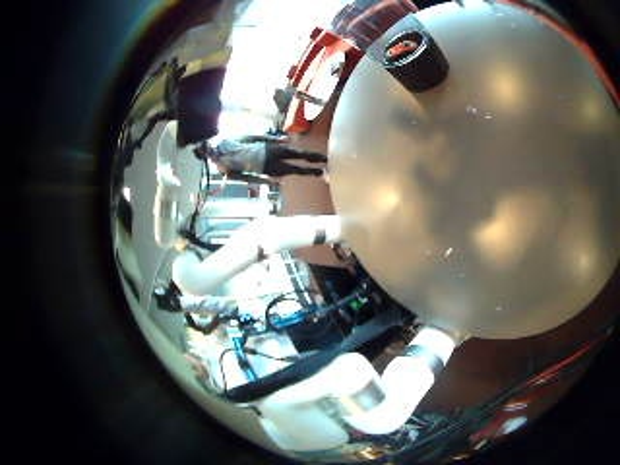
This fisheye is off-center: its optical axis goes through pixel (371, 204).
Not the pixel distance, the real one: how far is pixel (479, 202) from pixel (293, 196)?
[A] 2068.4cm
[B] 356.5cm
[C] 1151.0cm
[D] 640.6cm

[B]

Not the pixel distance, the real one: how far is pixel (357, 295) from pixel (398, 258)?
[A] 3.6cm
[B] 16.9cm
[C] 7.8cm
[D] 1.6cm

[B]

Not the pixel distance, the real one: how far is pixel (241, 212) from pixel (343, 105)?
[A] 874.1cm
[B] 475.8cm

[B]

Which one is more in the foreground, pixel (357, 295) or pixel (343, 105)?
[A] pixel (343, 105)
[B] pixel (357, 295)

[B]

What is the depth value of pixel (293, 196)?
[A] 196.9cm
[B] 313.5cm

[B]

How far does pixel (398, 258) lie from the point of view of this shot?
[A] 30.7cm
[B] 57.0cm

[A]

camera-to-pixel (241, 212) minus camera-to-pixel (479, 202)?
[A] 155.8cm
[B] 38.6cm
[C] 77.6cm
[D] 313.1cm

[D]

